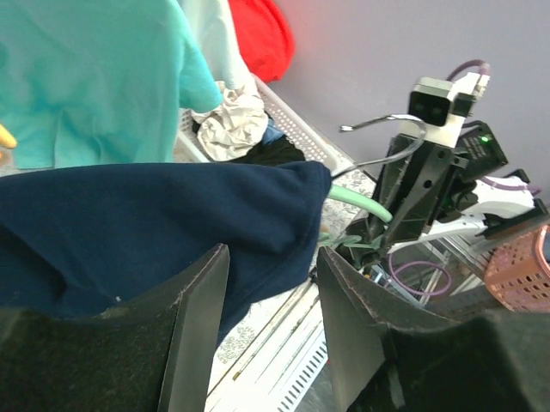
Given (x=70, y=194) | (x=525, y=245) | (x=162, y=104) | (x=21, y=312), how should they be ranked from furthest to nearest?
1. (x=525, y=245)
2. (x=162, y=104)
3. (x=70, y=194)
4. (x=21, y=312)

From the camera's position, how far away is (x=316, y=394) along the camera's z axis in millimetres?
604

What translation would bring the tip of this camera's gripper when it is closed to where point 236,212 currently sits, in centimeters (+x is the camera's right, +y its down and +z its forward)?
(-2.0, -1.8, 4.4)

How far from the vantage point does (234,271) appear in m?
0.200

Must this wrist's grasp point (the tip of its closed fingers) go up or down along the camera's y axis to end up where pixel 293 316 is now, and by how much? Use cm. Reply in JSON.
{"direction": "down", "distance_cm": 19.1}

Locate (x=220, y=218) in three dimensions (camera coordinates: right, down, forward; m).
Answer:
(-0.033, 0.005, 0.192)

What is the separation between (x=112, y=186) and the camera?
0.188 m

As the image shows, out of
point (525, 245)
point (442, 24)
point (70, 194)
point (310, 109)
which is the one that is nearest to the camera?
point (70, 194)

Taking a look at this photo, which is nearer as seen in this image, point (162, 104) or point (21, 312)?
point (21, 312)

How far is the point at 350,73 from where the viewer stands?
83.8 cm

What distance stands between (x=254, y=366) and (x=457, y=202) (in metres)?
0.432

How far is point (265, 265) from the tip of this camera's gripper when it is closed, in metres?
0.052

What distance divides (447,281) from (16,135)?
0.989 meters

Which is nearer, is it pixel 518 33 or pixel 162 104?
pixel 162 104

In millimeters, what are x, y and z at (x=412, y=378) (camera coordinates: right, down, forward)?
(23, 28, 55)

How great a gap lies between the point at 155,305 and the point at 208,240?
117mm

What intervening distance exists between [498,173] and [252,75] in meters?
0.609

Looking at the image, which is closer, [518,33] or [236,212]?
[236,212]

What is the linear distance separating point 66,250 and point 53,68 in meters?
0.432

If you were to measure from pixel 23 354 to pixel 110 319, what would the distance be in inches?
1.26

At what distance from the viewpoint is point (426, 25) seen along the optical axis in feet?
2.202

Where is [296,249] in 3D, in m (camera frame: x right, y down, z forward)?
(0.012, 0.023, 0.199)

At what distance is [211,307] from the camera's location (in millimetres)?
115

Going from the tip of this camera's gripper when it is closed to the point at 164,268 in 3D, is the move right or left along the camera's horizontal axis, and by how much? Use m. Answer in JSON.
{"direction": "left", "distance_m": 0.063}

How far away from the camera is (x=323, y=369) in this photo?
0.628 meters

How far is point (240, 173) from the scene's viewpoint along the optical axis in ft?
0.643

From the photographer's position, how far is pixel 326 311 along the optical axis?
0.414 feet
